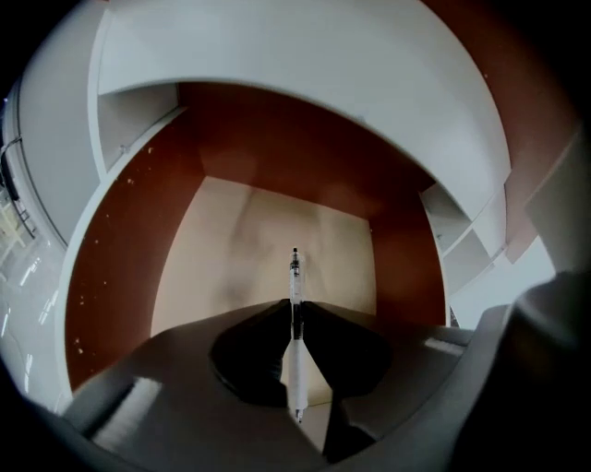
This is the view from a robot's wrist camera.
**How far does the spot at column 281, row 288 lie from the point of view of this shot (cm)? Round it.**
15

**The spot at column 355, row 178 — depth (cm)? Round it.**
15

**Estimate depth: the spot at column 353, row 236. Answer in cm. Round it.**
21

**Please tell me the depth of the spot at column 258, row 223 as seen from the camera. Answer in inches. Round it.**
7

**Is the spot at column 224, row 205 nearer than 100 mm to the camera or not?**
No

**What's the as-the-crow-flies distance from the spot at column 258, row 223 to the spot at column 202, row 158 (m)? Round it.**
0.11

